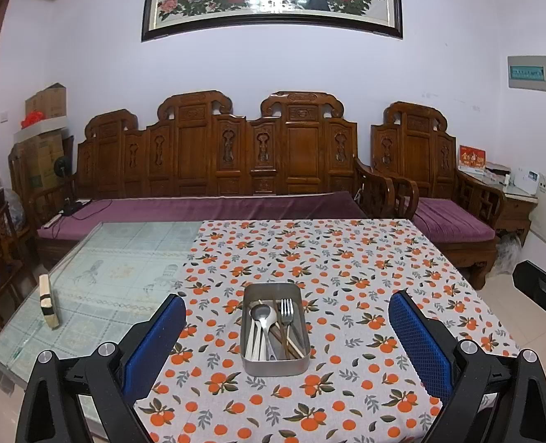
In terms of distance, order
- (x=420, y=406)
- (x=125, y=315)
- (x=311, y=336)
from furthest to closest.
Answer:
(x=125, y=315) → (x=311, y=336) → (x=420, y=406)

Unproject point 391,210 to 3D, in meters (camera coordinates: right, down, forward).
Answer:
(0.518, -0.051, 1.027)

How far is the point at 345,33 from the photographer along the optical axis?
4.203ft

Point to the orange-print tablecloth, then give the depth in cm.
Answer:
(330,257), 74.0 cm

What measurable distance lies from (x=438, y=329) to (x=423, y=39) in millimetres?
2046

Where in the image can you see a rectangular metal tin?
[275, 366]

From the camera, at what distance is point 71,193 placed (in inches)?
60.64

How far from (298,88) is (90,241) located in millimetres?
1429

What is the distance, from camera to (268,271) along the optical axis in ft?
2.25

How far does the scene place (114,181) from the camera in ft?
5.22

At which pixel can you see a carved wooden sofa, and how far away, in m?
(222, 158), 1.557 m

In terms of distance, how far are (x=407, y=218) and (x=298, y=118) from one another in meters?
0.90

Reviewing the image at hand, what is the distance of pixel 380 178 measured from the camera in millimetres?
1086

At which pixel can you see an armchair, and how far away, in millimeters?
[433, 174], 1516 millimeters

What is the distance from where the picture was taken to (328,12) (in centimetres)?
120.9

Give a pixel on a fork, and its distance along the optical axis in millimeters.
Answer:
(287, 308), 539 millimeters

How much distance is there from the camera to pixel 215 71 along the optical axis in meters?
1.42

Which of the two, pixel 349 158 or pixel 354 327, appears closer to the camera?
pixel 354 327

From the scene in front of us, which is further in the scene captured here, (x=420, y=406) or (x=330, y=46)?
(x=330, y=46)

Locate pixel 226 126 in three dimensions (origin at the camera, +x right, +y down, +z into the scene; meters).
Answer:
(-0.300, -0.606, 1.520)

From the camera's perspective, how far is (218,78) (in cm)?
143.7

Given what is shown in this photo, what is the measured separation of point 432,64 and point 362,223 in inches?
56.69

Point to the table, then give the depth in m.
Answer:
(123, 269), 0.685 m
